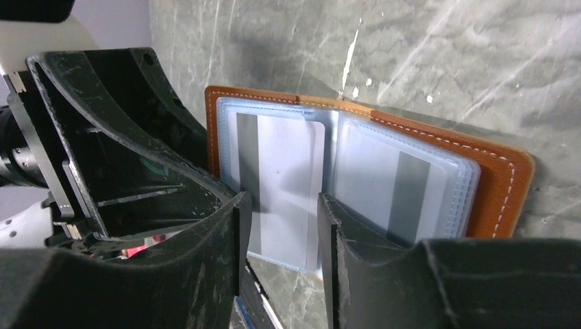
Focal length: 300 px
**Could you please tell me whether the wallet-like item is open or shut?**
It is open.

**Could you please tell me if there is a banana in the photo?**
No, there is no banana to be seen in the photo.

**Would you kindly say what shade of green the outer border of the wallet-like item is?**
The outer border is actually brown rather than green.

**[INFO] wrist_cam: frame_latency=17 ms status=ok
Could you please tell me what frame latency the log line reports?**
The log line reports a frame latency of 17 ms.

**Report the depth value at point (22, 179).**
17.8 cm

